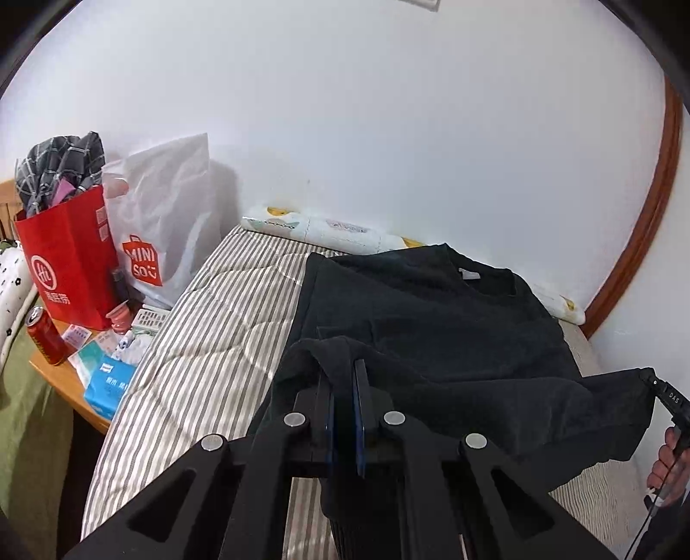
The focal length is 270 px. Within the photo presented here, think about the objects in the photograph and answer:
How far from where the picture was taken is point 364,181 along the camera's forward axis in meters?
0.423

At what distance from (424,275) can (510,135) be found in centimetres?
31.7

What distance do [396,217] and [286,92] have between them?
29.7 centimetres

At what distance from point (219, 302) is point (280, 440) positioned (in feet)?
0.897

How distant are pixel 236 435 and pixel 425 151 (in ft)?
1.551

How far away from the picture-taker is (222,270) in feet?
1.136

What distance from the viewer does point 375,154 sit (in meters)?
0.392

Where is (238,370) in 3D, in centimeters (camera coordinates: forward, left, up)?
(24.5, 10.2, -7.1)

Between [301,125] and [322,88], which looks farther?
[301,125]

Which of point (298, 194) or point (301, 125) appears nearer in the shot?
point (301, 125)

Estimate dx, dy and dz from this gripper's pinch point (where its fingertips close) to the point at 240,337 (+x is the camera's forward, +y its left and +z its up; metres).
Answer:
(0.144, 0.110, -0.007)

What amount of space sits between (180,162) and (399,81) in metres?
0.363

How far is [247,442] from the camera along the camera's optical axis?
70 mm

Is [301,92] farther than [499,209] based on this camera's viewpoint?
No

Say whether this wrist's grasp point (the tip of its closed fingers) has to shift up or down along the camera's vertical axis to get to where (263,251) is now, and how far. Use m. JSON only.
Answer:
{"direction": "up", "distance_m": 0.111}

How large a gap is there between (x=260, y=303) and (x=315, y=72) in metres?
0.369

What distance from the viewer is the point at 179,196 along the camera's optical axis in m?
0.341

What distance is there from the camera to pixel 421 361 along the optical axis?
292mm

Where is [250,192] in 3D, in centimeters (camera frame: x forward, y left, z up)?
(43.8, 16.6, 19.7)

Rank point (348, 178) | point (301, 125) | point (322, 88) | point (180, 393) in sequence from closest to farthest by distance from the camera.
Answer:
point (180, 393), point (322, 88), point (301, 125), point (348, 178)

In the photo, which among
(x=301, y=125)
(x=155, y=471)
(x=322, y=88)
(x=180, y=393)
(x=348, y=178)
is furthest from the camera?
(x=348, y=178)

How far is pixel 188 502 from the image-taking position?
0.041m

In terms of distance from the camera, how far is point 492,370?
0.992 ft

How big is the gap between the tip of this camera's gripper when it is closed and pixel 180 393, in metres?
0.178

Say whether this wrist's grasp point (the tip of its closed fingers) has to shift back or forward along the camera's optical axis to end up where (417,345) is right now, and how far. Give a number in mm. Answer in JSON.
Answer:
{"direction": "forward", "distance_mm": 176}

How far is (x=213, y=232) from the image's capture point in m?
0.430

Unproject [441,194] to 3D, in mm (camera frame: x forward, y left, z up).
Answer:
(426, -182, 191)
